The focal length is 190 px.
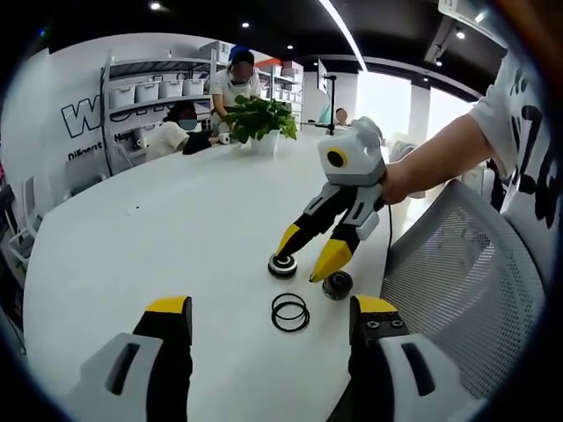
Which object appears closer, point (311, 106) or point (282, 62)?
point (282, 62)

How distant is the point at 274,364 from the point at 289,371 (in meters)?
0.018

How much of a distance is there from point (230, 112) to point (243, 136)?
0.475 feet

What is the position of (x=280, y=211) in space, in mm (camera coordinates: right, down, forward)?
(2, -6, 426)

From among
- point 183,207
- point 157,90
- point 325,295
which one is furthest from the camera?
point 157,90

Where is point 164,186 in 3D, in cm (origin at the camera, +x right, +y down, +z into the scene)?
(-39.7, -9.4, 55.0)

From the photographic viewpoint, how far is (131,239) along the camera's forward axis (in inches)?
12.14

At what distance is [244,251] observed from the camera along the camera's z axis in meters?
0.309

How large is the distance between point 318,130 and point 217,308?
220.9cm

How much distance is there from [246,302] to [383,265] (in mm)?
234

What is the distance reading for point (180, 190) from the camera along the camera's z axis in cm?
52.2

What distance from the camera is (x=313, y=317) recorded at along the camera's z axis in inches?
8.15

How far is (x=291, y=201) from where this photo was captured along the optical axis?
1.534 ft

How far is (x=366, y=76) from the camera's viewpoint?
367.0cm

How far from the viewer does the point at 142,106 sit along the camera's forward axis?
1443 mm

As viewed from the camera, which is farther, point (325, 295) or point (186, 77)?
point (186, 77)

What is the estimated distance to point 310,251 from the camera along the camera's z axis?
31.4cm
